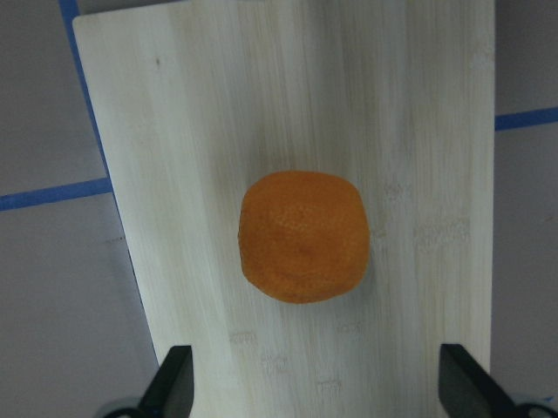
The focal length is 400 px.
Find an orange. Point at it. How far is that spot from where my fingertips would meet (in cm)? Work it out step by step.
Where the fingertips would meet: pixel (312, 355), depth ≈ 16.0 cm
Orange: pixel (302, 231), depth ≈ 19.2 cm
Forward = object depth − fingertip depth = 19.2 − 16.0 = 3.2 cm
Right of the fingertips ≈ -0.2 cm
Down from the fingertips ≈ -4.8 cm
Straight-line distance = √(forward² + right² + down²) = √(3.2² + (-0.2)² + (-4.8)²) = 5.8 cm
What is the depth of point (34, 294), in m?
0.28
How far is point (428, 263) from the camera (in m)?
0.27
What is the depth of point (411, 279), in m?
0.27
